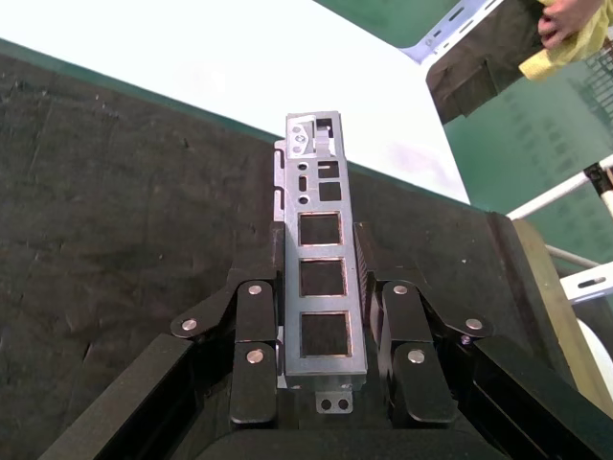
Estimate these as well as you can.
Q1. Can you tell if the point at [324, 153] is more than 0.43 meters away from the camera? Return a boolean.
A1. False

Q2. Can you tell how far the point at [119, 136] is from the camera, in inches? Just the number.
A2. 7.5

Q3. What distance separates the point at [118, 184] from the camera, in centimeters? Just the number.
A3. 17.9

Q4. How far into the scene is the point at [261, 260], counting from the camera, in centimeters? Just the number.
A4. 13.8

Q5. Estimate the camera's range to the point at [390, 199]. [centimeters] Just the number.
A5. 28.0

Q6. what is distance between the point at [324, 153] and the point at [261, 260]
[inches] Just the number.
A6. 2.6

